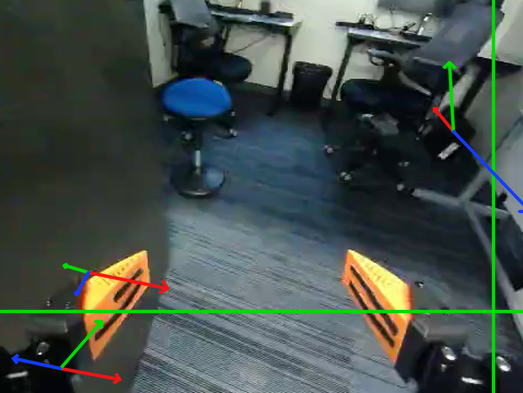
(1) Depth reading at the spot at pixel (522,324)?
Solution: 109 cm.
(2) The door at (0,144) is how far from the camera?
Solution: 26 cm.
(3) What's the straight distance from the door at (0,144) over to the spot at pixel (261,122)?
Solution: 224 cm.
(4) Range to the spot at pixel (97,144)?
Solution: 45 cm.
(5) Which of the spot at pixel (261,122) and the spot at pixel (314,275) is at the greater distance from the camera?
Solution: The spot at pixel (261,122).
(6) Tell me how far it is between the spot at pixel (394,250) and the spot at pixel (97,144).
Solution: 142 cm.
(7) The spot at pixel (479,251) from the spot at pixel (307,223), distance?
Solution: 93 cm.
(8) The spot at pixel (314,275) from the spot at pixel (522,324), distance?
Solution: 82 cm.
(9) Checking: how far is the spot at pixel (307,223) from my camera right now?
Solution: 146 cm.
